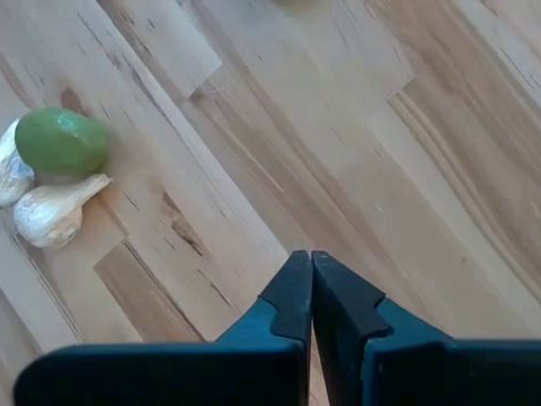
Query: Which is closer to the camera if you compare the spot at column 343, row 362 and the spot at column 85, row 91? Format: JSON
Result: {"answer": "spot at column 343, row 362"}
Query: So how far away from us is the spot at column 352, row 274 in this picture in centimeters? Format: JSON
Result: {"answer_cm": 8.6}
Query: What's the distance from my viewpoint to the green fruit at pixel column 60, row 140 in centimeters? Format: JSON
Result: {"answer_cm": 23.7}
